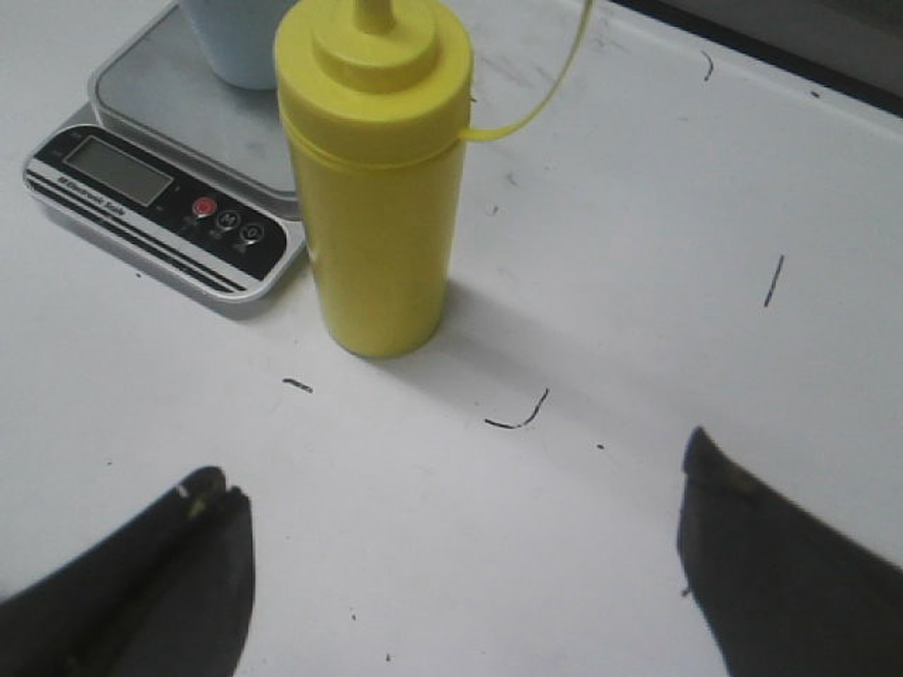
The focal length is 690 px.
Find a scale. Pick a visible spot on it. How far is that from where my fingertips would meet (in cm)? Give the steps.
Where the fingertips would meet: at (465, 512), depth ≈ 11.7 cm
Scale: at (171, 169), depth ≈ 36.0 cm
Ahead = object depth - fingertip depth = 36.0 - 11.7 = 24.3 cm
Right of the fingertips ≈ -14.5 cm
Down from the fingertips ≈ -11.0 cm
Total distance = √(ahead² + right² + down²) = √(24.3² + (-14.5)² + (-11.0)²) = 30.4 cm
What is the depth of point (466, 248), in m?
0.381
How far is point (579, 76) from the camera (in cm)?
45.1
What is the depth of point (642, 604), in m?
0.302
